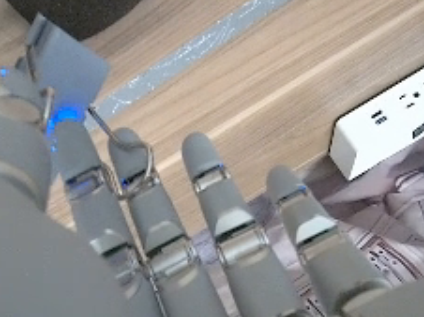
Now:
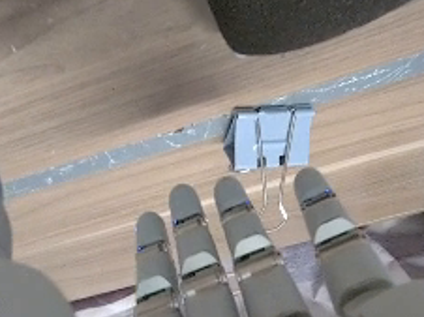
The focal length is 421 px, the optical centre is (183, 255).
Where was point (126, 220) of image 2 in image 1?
hidden
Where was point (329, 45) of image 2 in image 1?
[152, 25]
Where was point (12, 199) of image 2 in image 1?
out of view
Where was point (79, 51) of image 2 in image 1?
out of view
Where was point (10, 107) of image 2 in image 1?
out of view
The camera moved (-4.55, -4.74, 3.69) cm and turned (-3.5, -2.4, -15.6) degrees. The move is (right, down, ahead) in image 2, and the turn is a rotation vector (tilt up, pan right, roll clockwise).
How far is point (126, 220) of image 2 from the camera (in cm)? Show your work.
Match in image 1: hidden, so can't triangulate
Depth by eye: about 36.0 cm
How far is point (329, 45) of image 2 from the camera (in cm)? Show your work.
Match in image 1: (152, 25)
Lens distortion: small, but non-square pixels can throw off triangulation
Depth by eye: about 21.7 cm
